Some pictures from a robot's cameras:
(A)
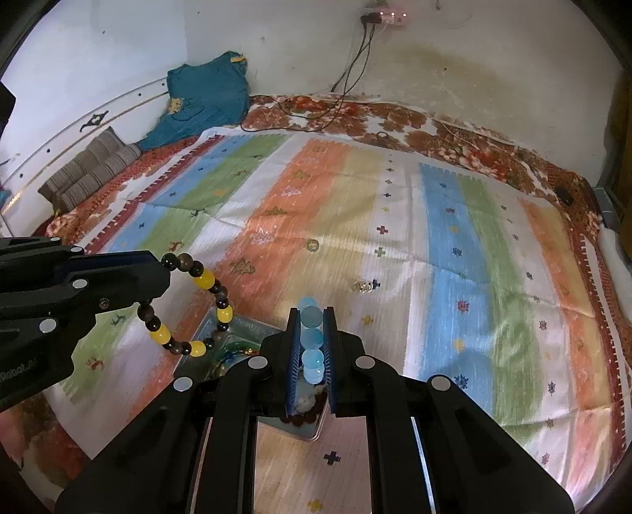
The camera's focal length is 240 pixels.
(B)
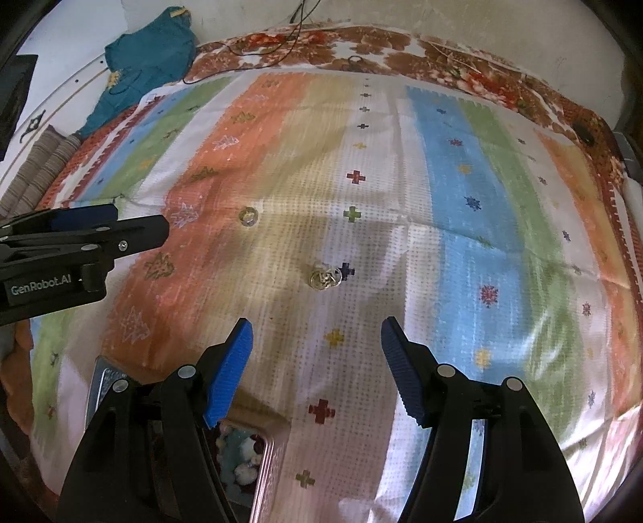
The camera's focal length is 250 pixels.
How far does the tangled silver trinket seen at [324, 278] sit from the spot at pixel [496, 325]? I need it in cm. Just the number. 16
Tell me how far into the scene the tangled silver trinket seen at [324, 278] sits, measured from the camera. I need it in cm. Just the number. 20
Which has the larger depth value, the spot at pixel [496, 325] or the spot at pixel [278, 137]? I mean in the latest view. spot at pixel [278, 137]
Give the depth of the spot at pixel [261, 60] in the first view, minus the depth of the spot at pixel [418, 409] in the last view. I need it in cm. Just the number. 70
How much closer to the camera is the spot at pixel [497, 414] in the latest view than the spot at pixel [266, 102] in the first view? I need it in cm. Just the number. 75
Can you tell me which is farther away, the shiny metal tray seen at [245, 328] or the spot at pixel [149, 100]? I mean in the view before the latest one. spot at pixel [149, 100]
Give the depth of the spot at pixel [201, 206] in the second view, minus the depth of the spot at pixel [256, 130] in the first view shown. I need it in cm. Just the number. -45
